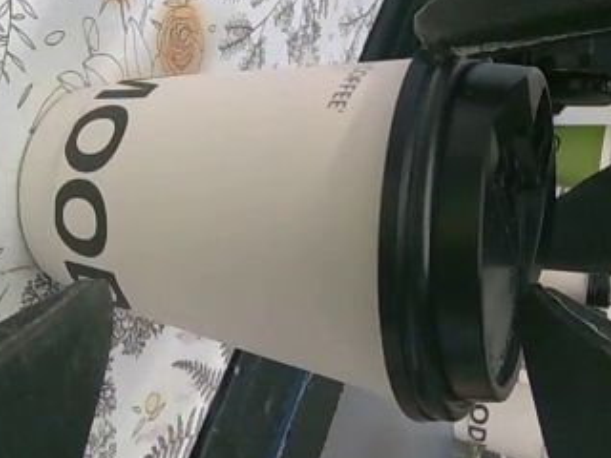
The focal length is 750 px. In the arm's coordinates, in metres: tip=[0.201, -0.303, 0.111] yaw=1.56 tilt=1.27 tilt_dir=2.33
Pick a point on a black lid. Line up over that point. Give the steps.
Black lid: at (466, 197)
Spot straight below the gripper: (316, 299)
Offset right in the picture: about -0.003 m
Offset up in the picture: about 0.022 m
Picture right, in the arm's axes = (cos(yaw), sin(yaw)) = (cos(1.56), sin(1.56)) = (0.011, 1.000)
Picture up, in the arm's axes = (-sin(yaw), cos(yaw)) = (-1.000, 0.011)
Move = offset right * picture right + offset up * picture up = -0.003 * (0.011, 1.000) + 0.022 * (-1.000, 0.011) = (-0.022, -0.003) m
Target = tip + move = (0.201, -0.303) + (-0.022, -0.003) = (0.179, -0.306) m
Distance to move = sqrt((-0.022)^2 + (-0.003)^2) = 0.022 m
Lined up before the move (within 0.02 m)? 0.022 >= 0.02, so no
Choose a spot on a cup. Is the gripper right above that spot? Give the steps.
Cup: at (331, 220)
Spot straight below the gripper: (316, 299)
Offset right in the picture: about -0.004 m
Offset up in the picture: about 0.016 m
Picture right, in the arm's axes = (cos(yaw), sin(yaw)) = (cos(1.56), sin(1.56)) = (0.011, 1.000)
Picture up, in the arm's axes = (-sin(yaw), cos(yaw)) = (-1.000, 0.011)
Move = offset right * picture right + offset up * picture up = -0.004 * (0.011, 1.000) + 0.016 * (-1.000, 0.011) = (-0.016, -0.004) m
Target = tip + move = (0.201, -0.303) + (-0.016, -0.004) = (0.185, -0.307) m
Distance to move = sqrt((-0.016)^2 + (-0.004)^2) = 0.016 m
Lined up (within 0.02 m)? 0.016 < 0.02, so yes
